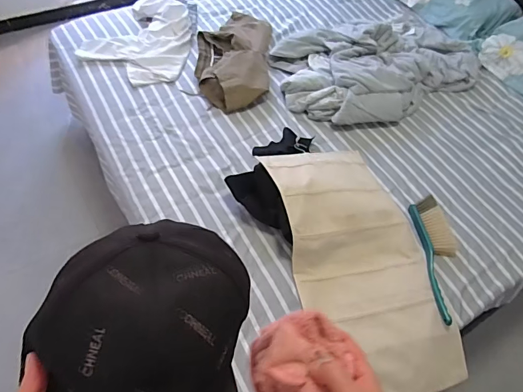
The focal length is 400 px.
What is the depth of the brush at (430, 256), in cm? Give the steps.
Edge pixels: (413, 203), (450, 326)
Real size across the line of sight ≈ 35.7 cm
Apparent size = √((450 − 413)² + (326 − 203)²) = 128 px
Depth = focal length × real size ÷ apparent size = 400 × 35.7 ÷ 128 = 111.6 cm
